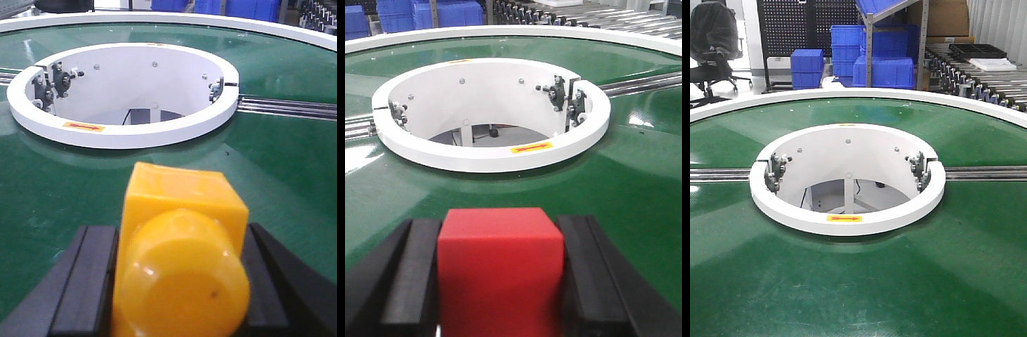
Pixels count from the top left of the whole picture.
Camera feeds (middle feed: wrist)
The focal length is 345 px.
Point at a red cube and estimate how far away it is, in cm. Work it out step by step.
Location: (501, 267)
Edge pixels: (438, 272), (563, 272)
Apparent size = 563 - 438 = 125 px
Actual size ≈ 3.6 cm
Depth = focal length × actual size / apparent size = 345 × 3.6 / 125 = 9.9 cm
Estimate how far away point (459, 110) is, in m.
1.212
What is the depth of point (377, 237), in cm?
51.5
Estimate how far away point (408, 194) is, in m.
0.601
